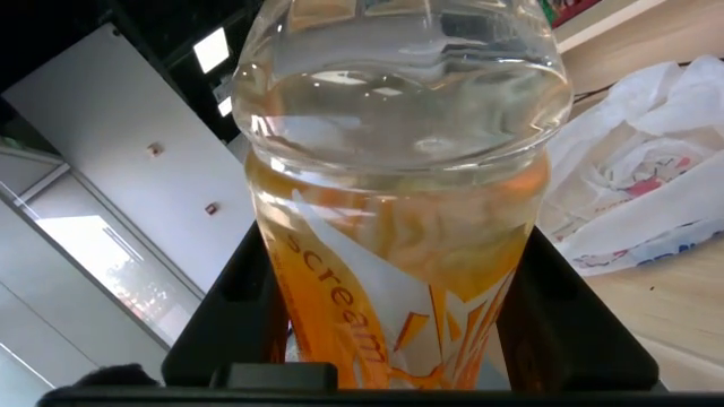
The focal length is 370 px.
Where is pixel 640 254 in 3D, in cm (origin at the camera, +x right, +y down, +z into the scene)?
(26.0, 5.0, 34.6)

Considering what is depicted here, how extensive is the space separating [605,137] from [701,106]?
155 mm

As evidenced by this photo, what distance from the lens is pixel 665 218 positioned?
0.332 meters

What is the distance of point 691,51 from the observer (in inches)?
22.49

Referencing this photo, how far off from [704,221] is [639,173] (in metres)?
0.176

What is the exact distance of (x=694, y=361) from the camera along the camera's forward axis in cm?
28.7

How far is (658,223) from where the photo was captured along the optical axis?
0.335 metres

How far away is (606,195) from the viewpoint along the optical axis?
1.638 ft

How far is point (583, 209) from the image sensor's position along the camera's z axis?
1.684 feet

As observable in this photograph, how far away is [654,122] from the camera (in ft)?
1.323

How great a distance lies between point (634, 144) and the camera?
1.618 ft

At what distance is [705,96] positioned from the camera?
35.8 cm

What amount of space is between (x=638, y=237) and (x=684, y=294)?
0.186 ft

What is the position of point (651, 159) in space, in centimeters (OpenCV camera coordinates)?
(36.4, -5.4, 46.8)

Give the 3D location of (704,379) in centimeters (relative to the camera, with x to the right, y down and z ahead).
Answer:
(25.4, 13.2, 27.7)

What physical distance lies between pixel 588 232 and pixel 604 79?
49.8cm
